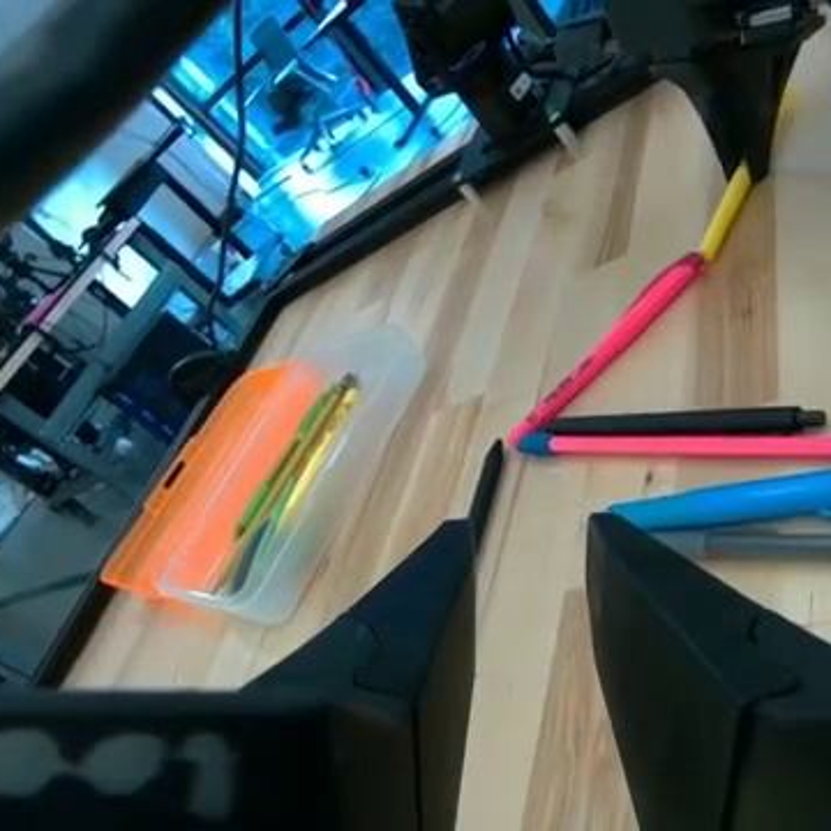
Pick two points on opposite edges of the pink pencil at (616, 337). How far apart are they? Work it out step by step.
Actual size ≈ 13.9 cm
Edges: (510, 443), (700, 254)
Size in pixels = sqrt((700 - 510)^2 + (443 - 254)^2) = 268 px
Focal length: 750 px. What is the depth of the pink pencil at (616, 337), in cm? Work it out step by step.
Depth = focal length * actual size / size in pixels = 750 * 13.9 / 268 = 38.9 cm
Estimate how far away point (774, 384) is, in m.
0.305
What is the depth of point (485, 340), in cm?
49.3
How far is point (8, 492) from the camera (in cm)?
394.5
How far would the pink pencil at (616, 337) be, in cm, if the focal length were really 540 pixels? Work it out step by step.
Depth = focal length * actual size / size in pixels = 540 * 13.9 / 268 = 28.0 cm
